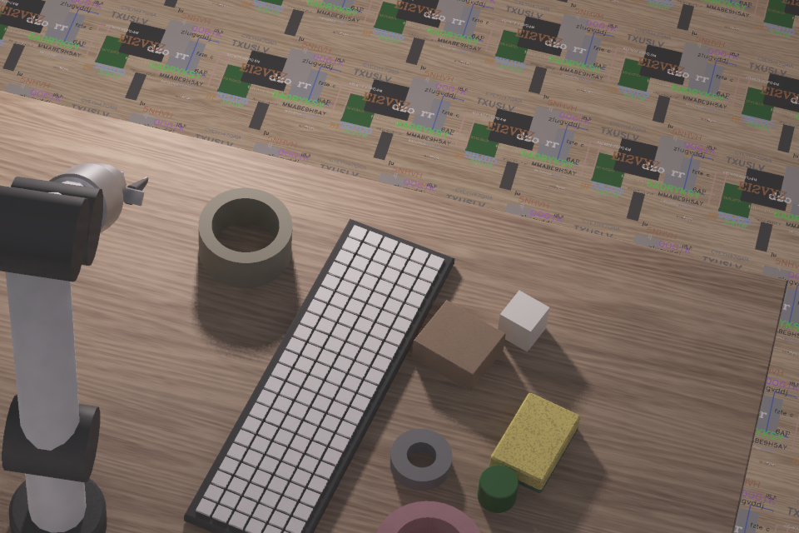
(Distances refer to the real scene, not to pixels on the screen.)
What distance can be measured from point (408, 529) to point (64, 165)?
0.631 meters

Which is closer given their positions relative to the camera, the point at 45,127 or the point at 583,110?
the point at 45,127

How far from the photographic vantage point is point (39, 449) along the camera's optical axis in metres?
2.711

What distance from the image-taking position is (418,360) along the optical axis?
9.945ft

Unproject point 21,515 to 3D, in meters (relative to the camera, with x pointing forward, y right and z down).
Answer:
(2.850, -0.393, 0.258)

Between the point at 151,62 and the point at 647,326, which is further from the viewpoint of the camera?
the point at 151,62

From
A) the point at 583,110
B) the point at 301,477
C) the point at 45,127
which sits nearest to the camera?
the point at 301,477

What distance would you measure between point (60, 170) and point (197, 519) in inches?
19.72

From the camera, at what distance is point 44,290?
249.6 centimetres

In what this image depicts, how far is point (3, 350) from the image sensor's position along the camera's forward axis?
3.011m

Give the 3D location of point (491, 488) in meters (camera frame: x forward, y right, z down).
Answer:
(2.906, 0.097, 0.235)

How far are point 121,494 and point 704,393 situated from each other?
0.651 meters

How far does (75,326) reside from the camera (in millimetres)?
3035

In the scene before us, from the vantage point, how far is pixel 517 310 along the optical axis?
303.3 centimetres

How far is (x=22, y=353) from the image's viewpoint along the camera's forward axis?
2.585m

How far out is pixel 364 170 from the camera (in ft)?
13.306

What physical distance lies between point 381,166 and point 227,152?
88.9cm

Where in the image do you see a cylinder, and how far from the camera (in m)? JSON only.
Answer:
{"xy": [498, 489], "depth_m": 2.905}
